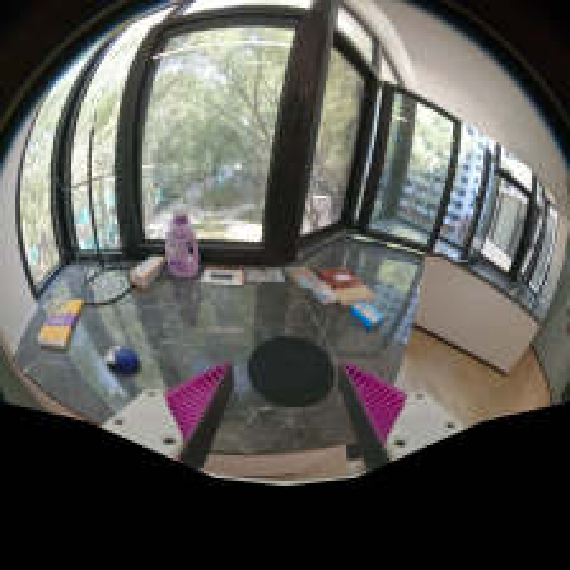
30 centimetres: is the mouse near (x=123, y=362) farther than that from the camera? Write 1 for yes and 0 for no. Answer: 1
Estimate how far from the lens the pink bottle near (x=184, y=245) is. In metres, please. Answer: 0.720 metres.
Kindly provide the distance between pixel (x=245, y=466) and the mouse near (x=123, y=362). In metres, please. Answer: 0.371 metres.
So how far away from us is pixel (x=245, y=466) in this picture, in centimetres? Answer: 34.7 centimetres.
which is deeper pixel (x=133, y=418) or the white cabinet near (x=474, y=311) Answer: The white cabinet near (x=474, y=311).
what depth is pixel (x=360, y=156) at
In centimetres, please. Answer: 115.9 centimetres.
